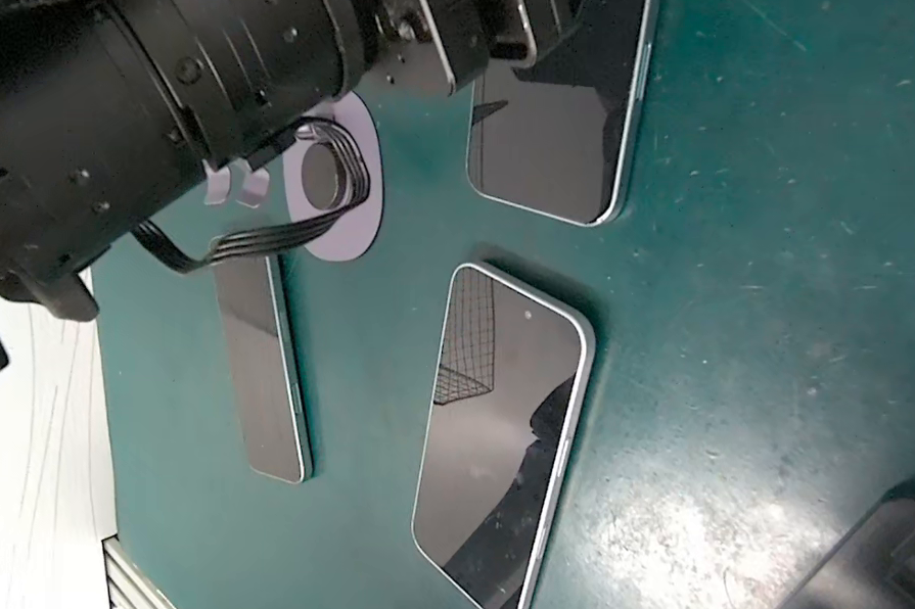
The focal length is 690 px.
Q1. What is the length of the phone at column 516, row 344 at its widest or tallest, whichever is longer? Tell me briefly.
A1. That's around 14.8 centimeters.

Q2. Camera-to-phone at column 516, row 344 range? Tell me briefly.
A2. 28.3 centimeters.

